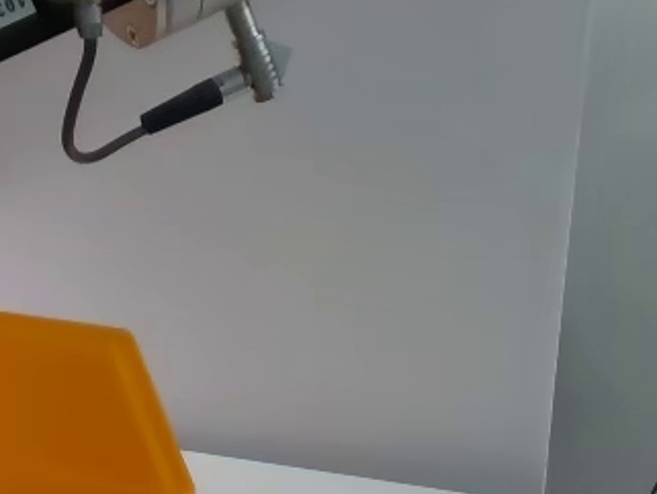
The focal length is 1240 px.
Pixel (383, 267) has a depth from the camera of 32 in.
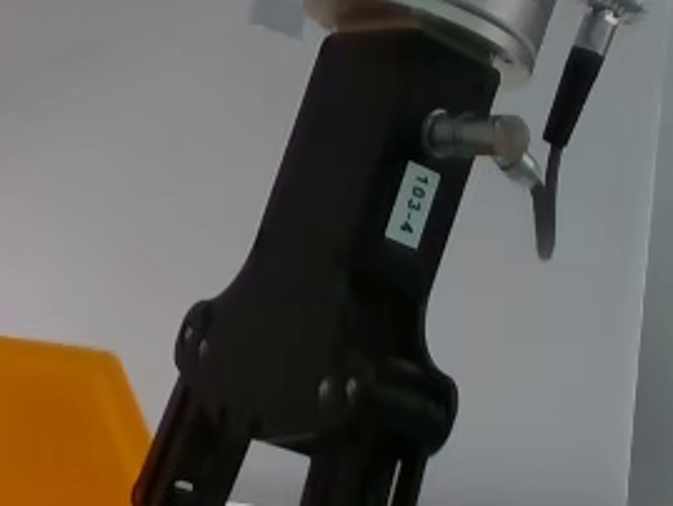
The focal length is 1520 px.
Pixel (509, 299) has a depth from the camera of 31 in.
